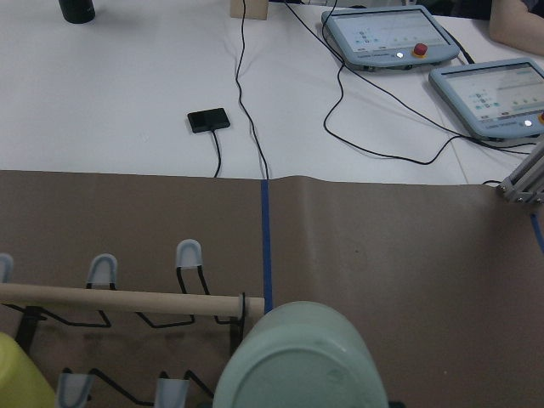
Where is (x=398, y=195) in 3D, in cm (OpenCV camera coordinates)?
(18.5, -1.6, 58.0)

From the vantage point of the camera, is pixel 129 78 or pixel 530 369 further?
pixel 129 78

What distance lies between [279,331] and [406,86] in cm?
86.6

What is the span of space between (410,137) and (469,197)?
253mm

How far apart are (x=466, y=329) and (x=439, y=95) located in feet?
1.95

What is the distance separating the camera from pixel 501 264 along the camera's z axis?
1.745 ft

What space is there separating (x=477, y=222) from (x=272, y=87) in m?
0.49

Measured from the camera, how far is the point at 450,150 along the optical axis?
0.80 meters

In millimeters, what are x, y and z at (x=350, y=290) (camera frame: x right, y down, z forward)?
(97, 104, 487)

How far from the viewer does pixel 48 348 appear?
0.41 meters

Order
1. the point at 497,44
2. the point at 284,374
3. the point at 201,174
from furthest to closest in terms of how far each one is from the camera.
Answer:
the point at 497,44 > the point at 201,174 > the point at 284,374

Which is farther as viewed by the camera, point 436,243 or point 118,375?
point 436,243

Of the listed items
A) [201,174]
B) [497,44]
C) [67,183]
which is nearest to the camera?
[67,183]

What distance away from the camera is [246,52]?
2.973 ft

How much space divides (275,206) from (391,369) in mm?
246

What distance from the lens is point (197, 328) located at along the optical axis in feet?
1.44

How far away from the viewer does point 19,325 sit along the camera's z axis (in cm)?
41.9

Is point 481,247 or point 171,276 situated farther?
point 481,247

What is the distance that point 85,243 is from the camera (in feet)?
1.59

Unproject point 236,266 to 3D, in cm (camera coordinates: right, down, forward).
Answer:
(-4.4, 7.5, 48.9)

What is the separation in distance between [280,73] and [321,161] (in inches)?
10.26

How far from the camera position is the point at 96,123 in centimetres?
73.2

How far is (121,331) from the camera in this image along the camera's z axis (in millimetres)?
430
